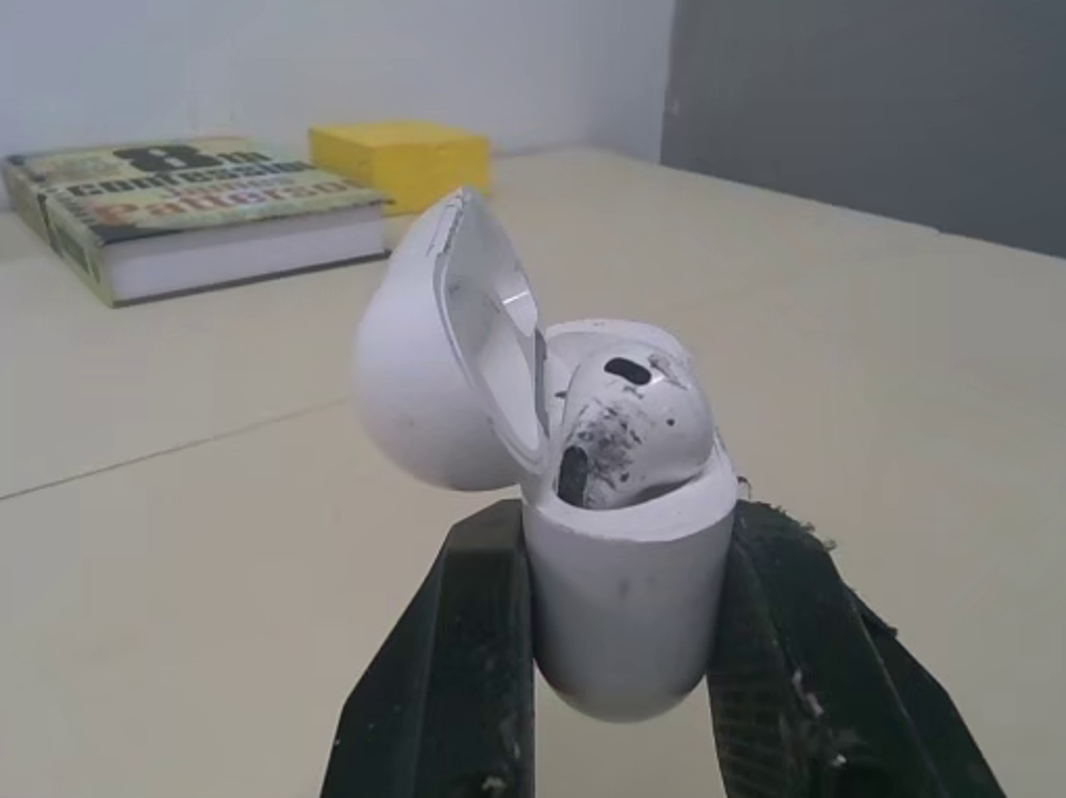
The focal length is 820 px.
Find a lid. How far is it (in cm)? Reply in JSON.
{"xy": [490, 274], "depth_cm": 8.1}
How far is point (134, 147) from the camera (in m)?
0.56
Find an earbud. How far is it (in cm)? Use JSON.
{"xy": [638, 425], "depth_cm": 7.2}
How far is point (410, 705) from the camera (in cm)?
6.3
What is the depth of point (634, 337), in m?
0.08
